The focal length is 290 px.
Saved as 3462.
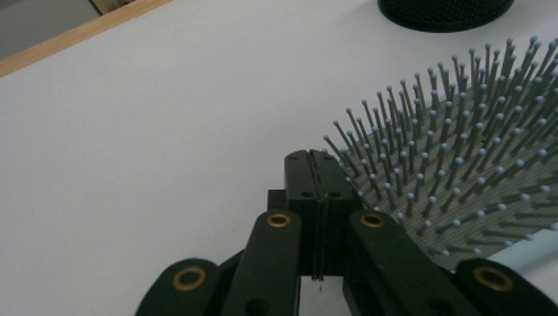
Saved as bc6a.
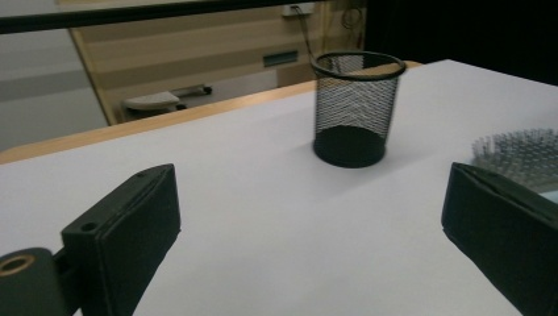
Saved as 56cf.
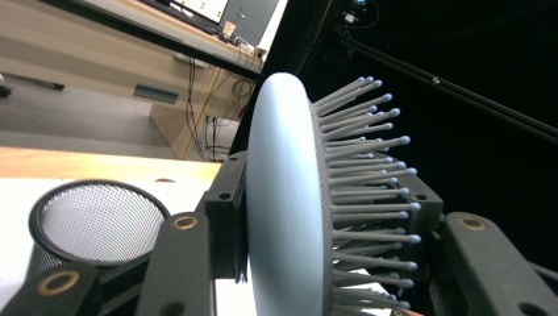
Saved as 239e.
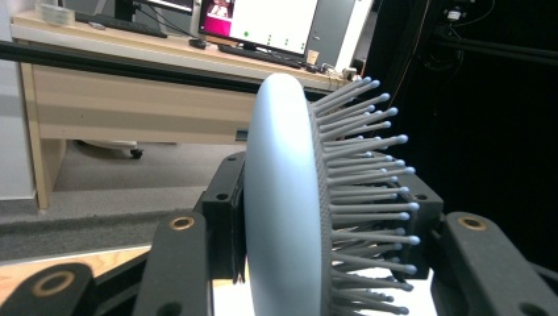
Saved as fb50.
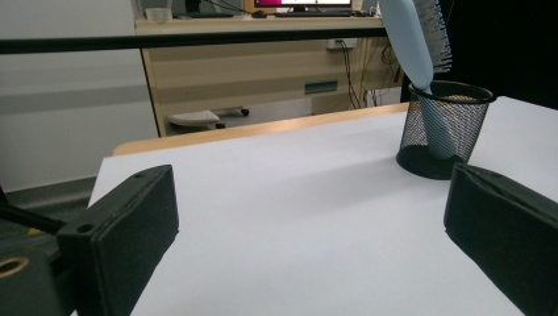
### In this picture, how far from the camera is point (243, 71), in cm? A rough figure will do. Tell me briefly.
I'd estimate 143 cm.

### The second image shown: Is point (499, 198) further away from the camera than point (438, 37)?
No.

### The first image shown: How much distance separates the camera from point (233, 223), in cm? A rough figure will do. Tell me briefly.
Estimated at 13 cm.

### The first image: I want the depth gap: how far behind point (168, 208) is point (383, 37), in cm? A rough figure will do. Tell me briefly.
Around 4 cm, I think.

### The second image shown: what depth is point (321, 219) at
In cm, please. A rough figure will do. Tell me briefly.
Its depth is about 24 cm.

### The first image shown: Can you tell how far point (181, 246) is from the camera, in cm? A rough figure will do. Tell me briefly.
It's about 13 cm away.

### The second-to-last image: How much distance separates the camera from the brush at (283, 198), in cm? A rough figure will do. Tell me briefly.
I'd estimate 7 cm.

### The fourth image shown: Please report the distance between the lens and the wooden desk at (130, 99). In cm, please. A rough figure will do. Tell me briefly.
Roughly 113 cm from the viewpoint.

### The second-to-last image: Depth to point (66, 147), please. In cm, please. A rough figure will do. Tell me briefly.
Its depth is about 161 cm.

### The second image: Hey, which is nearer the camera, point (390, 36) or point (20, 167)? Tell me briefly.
The closer one is point (20, 167).

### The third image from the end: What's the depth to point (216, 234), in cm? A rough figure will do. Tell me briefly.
It's about 8 cm away.

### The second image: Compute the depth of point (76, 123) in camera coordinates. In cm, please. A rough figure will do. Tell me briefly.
Depth: 122 cm.

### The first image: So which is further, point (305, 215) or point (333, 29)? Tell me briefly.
Point (333, 29), I'd say.

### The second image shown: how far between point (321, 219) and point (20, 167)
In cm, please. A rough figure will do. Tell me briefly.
Somewhere around 34 cm.

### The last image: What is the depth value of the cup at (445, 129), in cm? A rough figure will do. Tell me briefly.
Roughly 31 cm from the viewpoint.

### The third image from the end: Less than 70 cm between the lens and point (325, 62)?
No.

